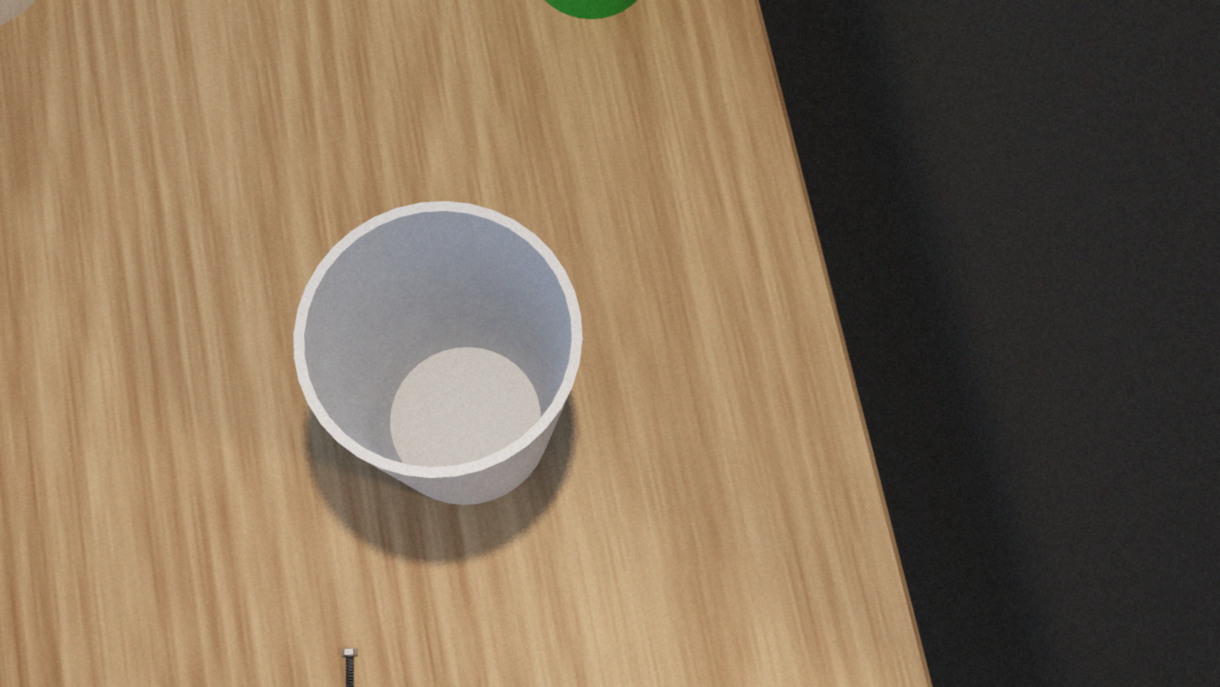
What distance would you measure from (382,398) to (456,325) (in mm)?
35

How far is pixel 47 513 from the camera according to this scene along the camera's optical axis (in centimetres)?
55.8

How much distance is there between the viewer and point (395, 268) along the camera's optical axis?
1.658 ft

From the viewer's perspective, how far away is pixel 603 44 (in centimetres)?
60.9

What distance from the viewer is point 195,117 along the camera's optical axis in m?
0.60

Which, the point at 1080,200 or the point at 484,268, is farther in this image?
the point at 484,268

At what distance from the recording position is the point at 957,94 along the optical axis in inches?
20.79

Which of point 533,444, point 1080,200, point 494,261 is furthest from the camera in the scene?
point 494,261

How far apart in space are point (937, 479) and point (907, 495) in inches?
2.32

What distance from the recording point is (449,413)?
56.4 cm

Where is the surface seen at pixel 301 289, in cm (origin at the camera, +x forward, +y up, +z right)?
(58.1, 1.9, -10.9)

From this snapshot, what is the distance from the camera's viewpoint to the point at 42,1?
2.011ft

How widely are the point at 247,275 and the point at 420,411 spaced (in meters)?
0.08

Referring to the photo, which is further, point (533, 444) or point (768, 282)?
point (768, 282)

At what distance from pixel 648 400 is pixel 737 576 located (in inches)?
2.66

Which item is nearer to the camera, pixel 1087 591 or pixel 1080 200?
pixel 1080 200

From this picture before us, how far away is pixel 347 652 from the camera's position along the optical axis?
1.774ft

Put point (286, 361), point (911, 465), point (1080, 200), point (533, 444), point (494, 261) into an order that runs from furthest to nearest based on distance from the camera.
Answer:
point (911, 465), point (286, 361), point (494, 261), point (533, 444), point (1080, 200)

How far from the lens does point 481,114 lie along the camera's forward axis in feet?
1.97

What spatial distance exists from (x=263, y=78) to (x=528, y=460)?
0.19 meters

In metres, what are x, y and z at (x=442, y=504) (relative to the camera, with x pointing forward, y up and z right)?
(0.560, -0.055, -0.057)

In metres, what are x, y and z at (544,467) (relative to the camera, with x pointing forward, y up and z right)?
(0.563, -0.042, -0.022)
